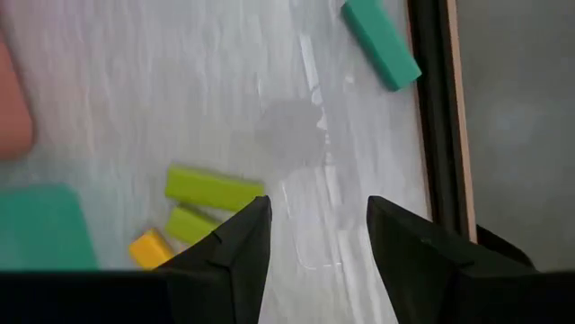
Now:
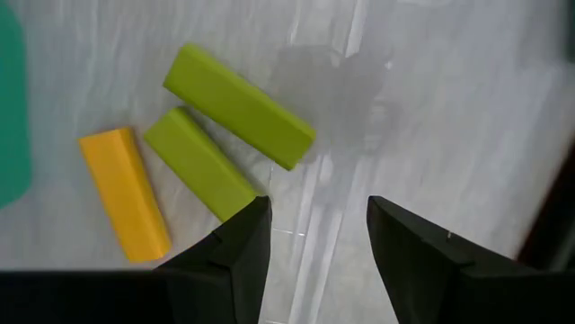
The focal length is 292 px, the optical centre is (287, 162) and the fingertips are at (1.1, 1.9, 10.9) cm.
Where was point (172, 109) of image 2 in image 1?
[174, 207]
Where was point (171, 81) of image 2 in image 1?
[168, 192]
